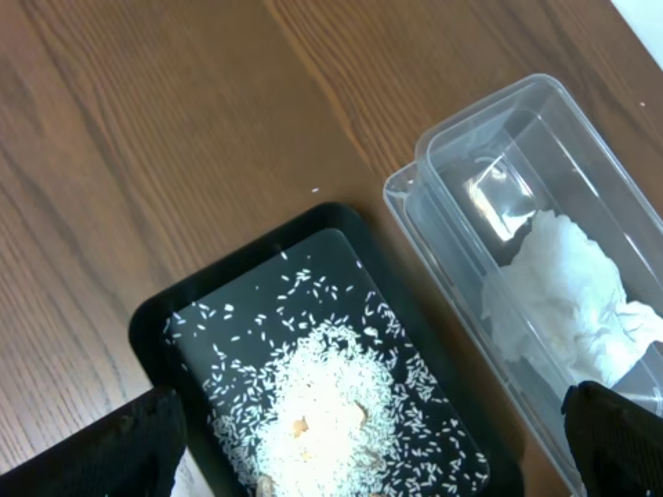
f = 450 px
- Camera distance of the white napkin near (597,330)?
A) 0.528 meters
B) 0.366 meters
- B)
- How far to the left or right of where the gripper is pointing is the black tray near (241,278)?
A) 0.105 meters to the right
B) 0.105 meters to the left
- B)
- Before grasping the white napkin, does the gripper need to go left?
A) No
B) Yes
- A)
